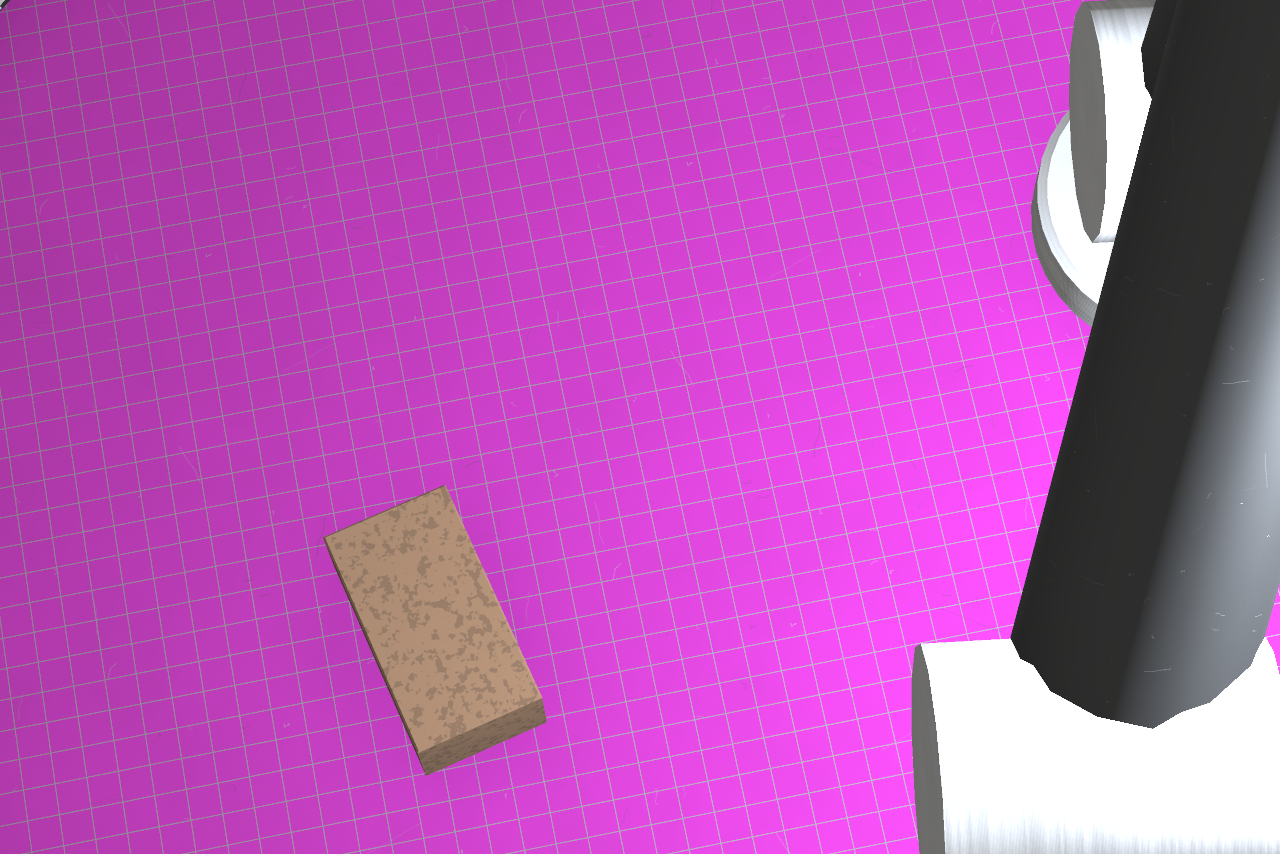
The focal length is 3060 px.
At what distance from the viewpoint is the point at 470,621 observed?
4.226ft

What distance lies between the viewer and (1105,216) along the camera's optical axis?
125.4cm

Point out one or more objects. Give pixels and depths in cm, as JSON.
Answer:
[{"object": "box", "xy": [436, 629], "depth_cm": 128.7}]

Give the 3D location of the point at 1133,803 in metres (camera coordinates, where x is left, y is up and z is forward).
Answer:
(-0.151, -0.115, 0.937)

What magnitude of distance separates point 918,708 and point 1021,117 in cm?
47.7

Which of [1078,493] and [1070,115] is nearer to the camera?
[1078,493]

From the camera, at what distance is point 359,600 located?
1.29 metres

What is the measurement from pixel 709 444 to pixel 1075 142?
20.8 centimetres

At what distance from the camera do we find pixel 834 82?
1.42 meters

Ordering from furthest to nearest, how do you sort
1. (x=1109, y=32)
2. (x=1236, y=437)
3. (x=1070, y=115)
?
(x=1070, y=115) > (x=1109, y=32) > (x=1236, y=437)

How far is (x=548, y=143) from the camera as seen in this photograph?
1.41 metres

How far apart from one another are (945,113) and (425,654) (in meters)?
0.36

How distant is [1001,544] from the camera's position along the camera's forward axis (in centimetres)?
134.2

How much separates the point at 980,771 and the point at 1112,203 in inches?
14.78

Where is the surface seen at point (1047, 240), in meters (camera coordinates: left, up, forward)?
(-0.180, 0.083, 1.355)

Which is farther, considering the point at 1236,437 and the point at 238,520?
the point at 238,520

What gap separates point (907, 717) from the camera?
131.7cm

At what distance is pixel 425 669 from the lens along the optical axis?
1.28 meters
